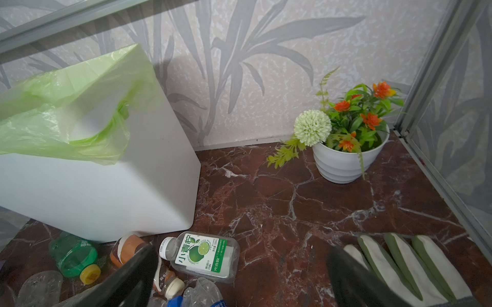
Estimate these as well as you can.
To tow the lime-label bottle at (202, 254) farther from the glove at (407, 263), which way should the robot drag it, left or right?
left

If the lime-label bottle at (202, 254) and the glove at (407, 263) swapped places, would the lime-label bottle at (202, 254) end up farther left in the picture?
no

